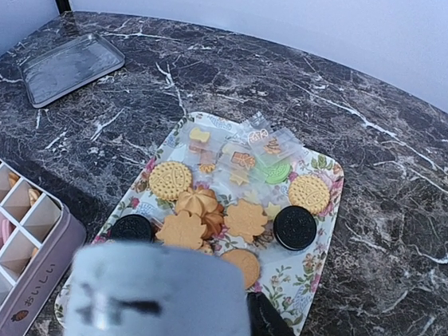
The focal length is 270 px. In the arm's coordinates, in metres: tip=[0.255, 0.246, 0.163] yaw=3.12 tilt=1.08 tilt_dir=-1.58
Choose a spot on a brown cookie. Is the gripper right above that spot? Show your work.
Brown cookie: pixel (245, 259)
Going straight down, the gripper lands at: (200, 326)
Gap right in the picture ≈ 0.042 m
Gap up in the picture ≈ 0.060 m
Picture right, in the arm's axes = (cos(yaw), sin(yaw)) = (cos(3.12), sin(3.12)) = (-1.000, 0.022)
Picture up, in the arm's axes = (-sin(yaw), cos(yaw)) = (-0.022, -1.000)
Move = gap right × picture right + gap up × picture up = 0.042 × (-1.000, 0.022) + 0.060 × (-0.022, -1.000) = (-0.043, -0.059) m
New position = tip + move = (0.255, 0.246) + (-0.043, -0.059) = (0.212, 0.187) m
Length of the move = √((-0.043)² + (-0.059)²) = 0.073 m
Lined up (within 0.02 m)? 0.073 ≥ 0.02, so no
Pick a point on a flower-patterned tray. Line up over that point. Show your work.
Flower-patterned tray: pixel (288, 281)
Going straight down, the gripper lands at: (200, 326)
Gap right in the picture ≈ 0.083 m
Gap up in the picture ≈ 0.038 m
Picture right, in the arm's axes = (cos(yaw), sin(yaw)) = (cos(3.12), sin(3.12)) = (-1.000, 0.022)
Picture up, in the arm's axes = (-sin(yaw), cos(yaw)) = (-0.022, -1.000)
Move = gap right × picture right + gap up × picture up = 0.083 × (-1.000, 0.022) + 0.038 × (-0.022, -1.000) = (-0.084, -0.036) m
New position = tip + move = (0.255, 0.246) + (-0.084, -0.036) = (0.171, 0.210) m
Length of the move = √((-0.084)² + (-0.036)²) = 0.091 m
Lined up to begin with (within 0.02 m)? 0.091 ≥ 0.02, so no
